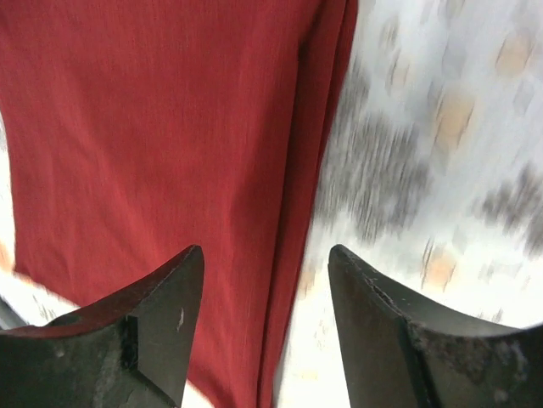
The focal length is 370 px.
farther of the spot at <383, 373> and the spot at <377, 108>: the spot at <377, 108>
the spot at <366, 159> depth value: 15.1cm
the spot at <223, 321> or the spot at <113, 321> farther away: the spot at <223, 321>
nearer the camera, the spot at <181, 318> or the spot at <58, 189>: the spot at <181, 318>
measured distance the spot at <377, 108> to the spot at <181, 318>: 10.5cm
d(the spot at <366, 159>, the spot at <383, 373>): 9.1cm
